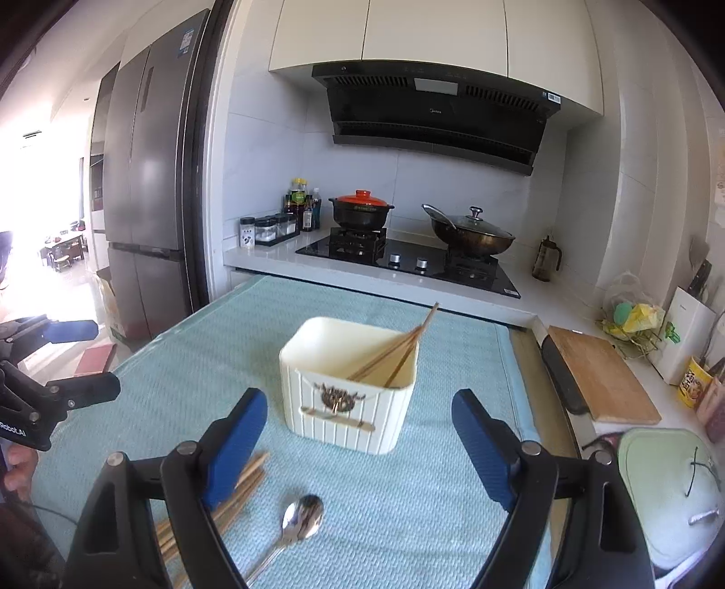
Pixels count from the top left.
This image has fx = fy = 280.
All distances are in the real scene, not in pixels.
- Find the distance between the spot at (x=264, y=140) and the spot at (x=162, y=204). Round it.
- 47 cm
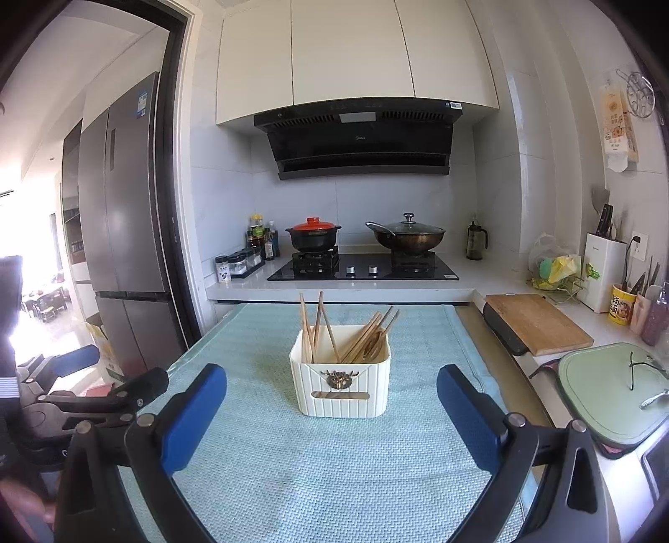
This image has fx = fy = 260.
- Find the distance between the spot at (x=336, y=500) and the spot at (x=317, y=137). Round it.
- 127 cm
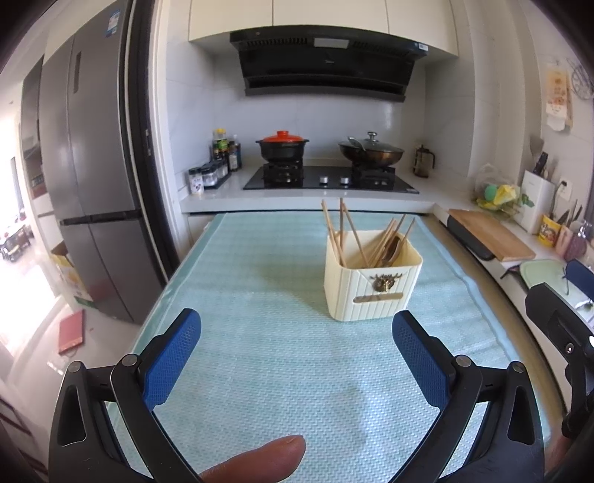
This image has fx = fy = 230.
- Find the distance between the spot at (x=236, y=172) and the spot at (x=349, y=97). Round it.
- 76 cm
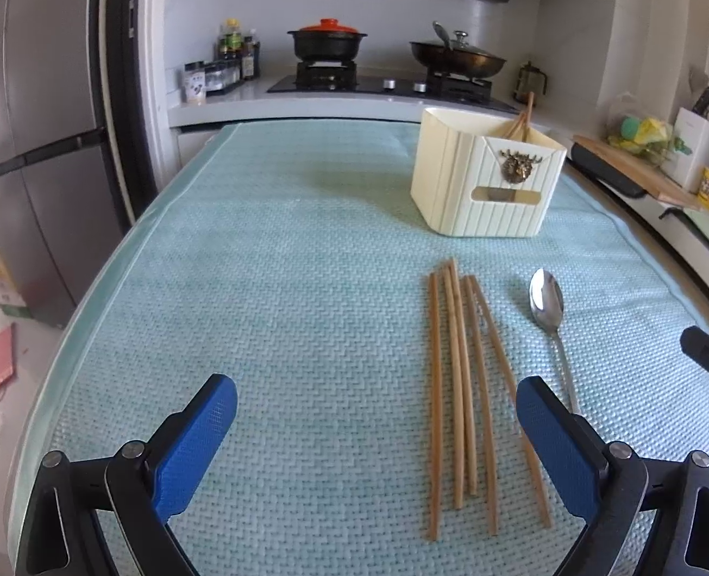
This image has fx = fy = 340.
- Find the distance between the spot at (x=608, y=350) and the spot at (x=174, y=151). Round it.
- 95 cm
